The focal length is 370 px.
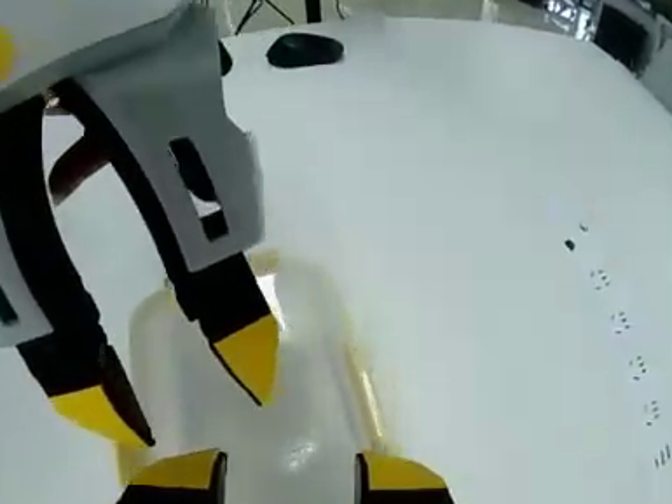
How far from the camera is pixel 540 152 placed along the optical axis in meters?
0.36

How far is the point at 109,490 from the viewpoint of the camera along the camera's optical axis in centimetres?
17.0

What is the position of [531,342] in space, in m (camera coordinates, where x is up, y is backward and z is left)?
(-0.063, -0.238, -0.146)

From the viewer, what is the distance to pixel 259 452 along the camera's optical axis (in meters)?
0.20

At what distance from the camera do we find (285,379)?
22.3cm

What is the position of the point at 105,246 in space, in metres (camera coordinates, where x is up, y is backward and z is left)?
(0.007, -0.280, 0.202)

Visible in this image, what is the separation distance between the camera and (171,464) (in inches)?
3.24

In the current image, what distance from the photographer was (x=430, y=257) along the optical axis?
27.6cm

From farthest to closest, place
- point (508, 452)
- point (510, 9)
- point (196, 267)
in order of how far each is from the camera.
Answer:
1. point (510, 9)
2. point (508, 452)
3. point (196, 267)

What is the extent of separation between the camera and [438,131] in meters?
0.36

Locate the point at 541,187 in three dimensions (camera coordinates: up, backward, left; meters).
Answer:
(0.066, -0.325, -0.208)

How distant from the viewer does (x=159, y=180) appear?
3.07 inches

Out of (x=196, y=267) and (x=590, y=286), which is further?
(x=590, y=286)

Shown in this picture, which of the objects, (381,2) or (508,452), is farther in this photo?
(381,2)

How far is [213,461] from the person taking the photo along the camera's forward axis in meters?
0.09

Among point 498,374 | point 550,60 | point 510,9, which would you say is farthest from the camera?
point 510,9

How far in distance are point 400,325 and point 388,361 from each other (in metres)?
0.03

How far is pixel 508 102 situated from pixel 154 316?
46.2cm

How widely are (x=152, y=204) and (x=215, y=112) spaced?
0.03 m

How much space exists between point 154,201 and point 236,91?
0.38m

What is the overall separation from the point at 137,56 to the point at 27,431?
0.950 feet

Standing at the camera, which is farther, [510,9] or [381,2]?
[510,9]

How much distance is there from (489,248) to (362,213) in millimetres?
109
